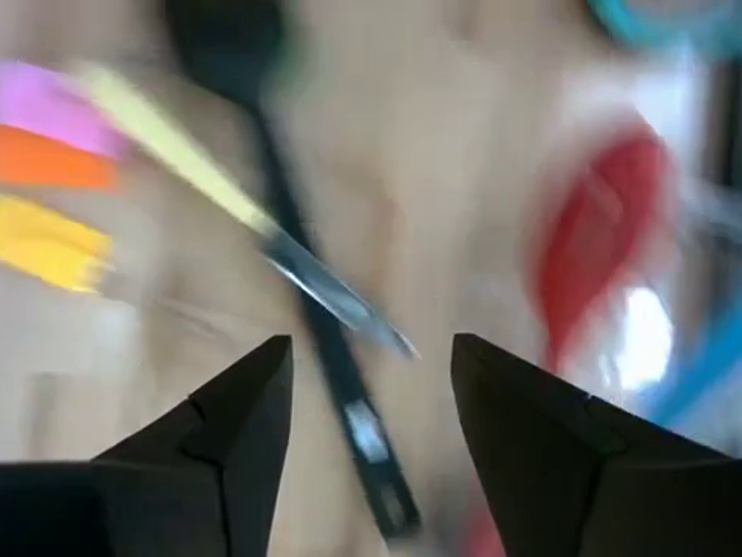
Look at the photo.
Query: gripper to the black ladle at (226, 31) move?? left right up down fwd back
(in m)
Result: Left 0.068 metres, up 0.084 metres, forward 0.186 metres.
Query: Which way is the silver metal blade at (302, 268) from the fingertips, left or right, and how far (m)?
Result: Left 0.031 metres.
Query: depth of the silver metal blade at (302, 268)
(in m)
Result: Around 0.272 metres.
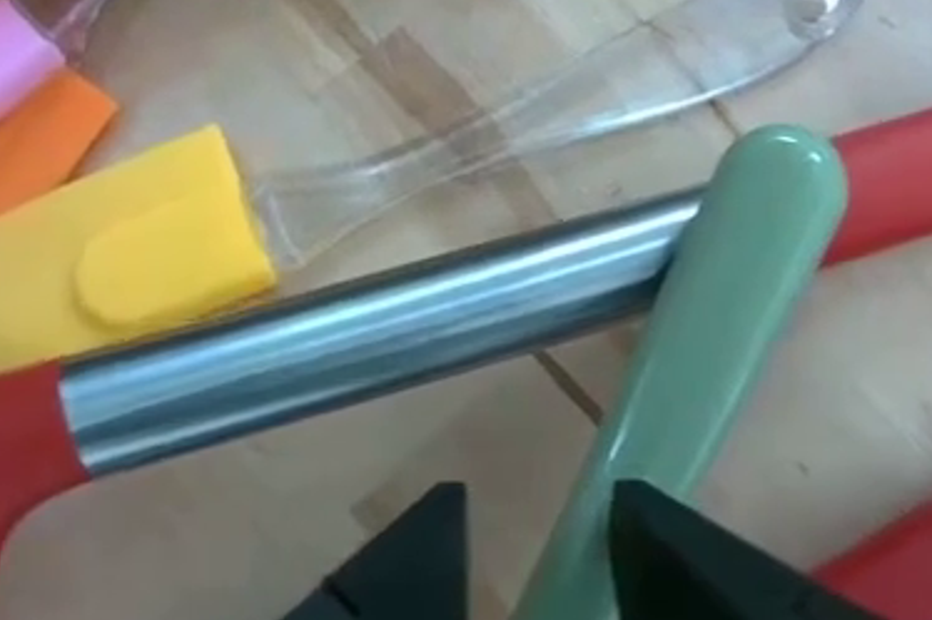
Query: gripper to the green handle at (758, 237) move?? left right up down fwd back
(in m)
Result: Right 0.028 metres, up 0.036 metres, forward 0.018 metres.
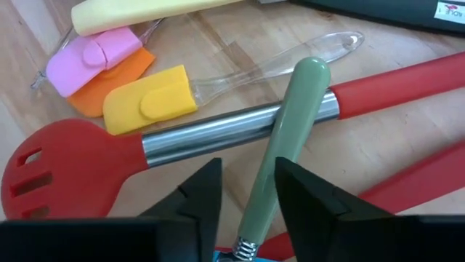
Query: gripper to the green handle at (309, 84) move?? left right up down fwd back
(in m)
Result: Right 0.027 metres, up 0.037 metres, forward 0.020 metres.
